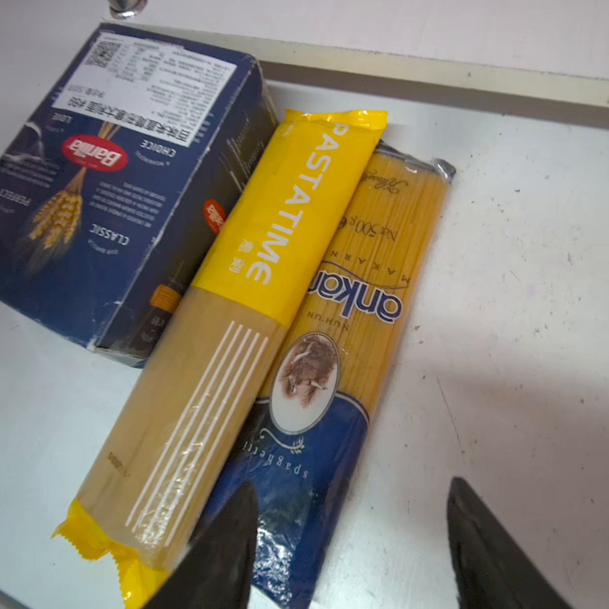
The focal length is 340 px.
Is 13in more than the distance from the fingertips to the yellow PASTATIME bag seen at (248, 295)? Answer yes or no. yes
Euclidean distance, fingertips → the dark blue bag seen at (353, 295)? 13.6cm
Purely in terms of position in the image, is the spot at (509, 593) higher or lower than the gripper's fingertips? lower
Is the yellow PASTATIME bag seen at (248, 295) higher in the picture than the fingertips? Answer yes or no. yes
